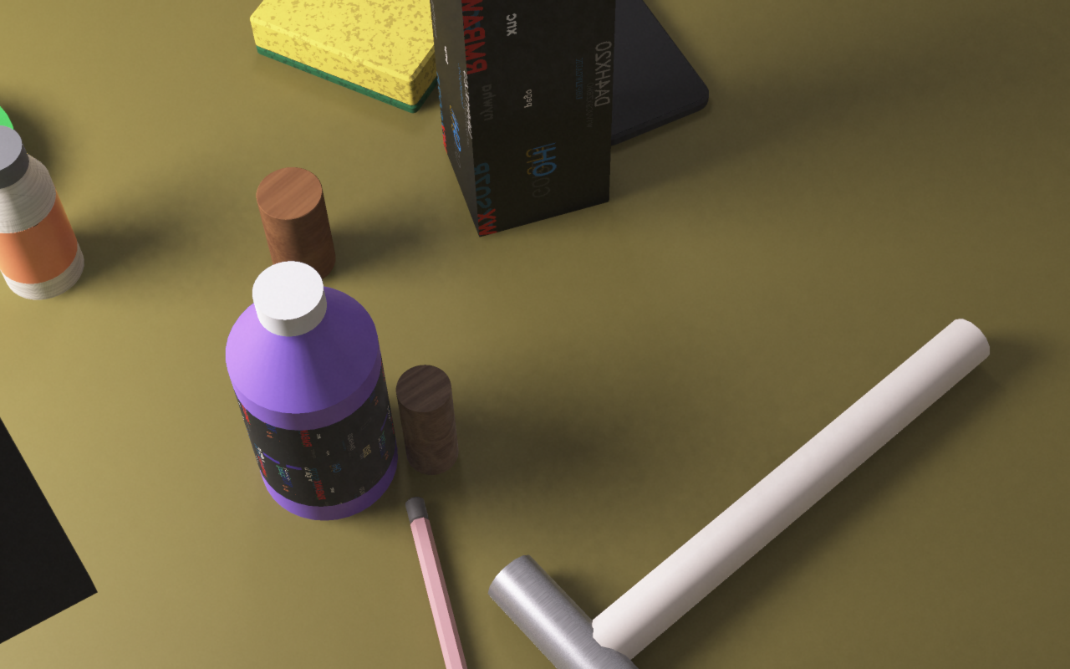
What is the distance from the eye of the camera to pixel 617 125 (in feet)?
3.08

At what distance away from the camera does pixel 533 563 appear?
0.78m

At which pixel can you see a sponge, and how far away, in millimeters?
[354,44], 948 millimeters

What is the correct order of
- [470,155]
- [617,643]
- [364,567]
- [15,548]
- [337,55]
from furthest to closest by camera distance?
[337,55], [470,155], [364,567], [617,643], [15,548]

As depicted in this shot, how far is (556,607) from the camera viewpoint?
76.4 centimetres

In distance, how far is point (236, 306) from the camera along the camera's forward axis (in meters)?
0.89

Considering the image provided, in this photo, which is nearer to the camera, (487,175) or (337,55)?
(487,175)

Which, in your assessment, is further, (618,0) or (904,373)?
(618,0)

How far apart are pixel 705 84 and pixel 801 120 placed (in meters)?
0.06

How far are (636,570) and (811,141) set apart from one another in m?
0.28

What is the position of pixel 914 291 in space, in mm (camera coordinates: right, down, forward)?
(200, -23, 886)

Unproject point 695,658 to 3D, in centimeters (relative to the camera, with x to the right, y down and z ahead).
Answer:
(7.4, 14.9, 77.7)

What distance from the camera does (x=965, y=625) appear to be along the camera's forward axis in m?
0.78

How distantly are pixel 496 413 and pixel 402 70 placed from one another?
0.698ft

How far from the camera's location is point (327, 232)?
87.6 centimetres

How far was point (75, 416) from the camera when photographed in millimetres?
853

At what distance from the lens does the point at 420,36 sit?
0.95 meters

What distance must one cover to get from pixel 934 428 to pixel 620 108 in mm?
254
